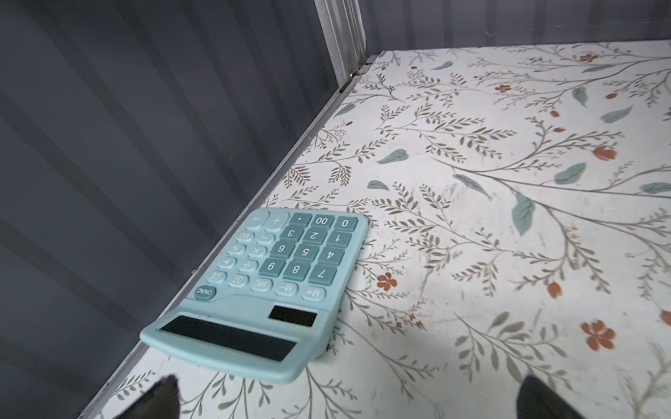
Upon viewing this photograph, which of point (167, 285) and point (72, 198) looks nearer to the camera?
point (72, 198)

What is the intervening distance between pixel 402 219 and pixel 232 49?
260 mm

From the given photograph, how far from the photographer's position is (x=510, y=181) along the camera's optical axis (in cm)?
27.7

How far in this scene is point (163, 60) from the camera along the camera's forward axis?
31.6cm

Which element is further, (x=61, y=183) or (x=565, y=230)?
(x=61, y=183)

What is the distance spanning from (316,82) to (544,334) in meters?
0.432

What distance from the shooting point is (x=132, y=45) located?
0.291m

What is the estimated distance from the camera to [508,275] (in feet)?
0.742

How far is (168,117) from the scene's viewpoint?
330 millimetres

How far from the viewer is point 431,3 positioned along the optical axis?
0.453 meters

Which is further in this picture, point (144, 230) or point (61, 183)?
point (144, 230)

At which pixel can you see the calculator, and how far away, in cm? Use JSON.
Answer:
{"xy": [276, 277], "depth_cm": 25.6}

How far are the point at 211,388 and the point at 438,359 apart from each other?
0.154 m

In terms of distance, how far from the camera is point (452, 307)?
0.224 meters

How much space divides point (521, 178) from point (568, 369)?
0.468 ft

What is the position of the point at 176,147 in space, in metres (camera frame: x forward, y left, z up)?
(0.343, 0.157, 0.057)

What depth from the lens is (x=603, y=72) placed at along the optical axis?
329 millimetres

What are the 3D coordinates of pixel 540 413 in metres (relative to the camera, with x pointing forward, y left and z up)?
(0.082, -0.050, -0.046)
